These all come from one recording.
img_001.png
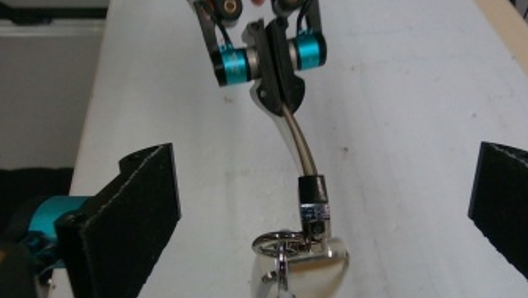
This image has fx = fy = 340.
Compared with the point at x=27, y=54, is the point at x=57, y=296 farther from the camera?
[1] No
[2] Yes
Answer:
1
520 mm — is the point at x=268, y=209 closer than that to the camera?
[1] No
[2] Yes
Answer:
2
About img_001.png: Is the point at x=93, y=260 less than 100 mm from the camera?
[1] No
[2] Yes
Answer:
2
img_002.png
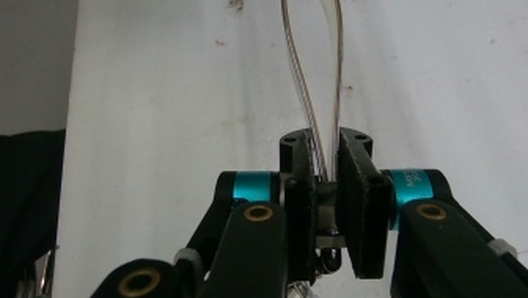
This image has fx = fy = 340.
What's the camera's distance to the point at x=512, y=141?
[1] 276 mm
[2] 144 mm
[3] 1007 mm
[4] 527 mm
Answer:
1
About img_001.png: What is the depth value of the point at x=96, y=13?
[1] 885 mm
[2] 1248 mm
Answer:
2
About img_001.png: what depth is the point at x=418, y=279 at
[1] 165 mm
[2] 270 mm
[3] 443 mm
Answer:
2
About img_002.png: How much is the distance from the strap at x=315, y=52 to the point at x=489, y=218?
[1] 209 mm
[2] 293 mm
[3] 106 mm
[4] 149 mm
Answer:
1
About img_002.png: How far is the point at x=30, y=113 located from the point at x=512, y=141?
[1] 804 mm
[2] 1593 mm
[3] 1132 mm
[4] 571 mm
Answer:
3
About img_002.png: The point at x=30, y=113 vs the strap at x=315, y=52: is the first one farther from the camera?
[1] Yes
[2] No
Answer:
1
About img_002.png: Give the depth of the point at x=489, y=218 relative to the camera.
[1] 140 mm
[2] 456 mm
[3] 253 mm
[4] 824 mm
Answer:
3
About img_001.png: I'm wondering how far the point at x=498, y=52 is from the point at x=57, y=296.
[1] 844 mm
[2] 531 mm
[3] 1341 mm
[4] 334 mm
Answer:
2
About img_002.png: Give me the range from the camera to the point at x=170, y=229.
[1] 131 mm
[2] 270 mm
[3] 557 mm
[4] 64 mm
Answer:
2
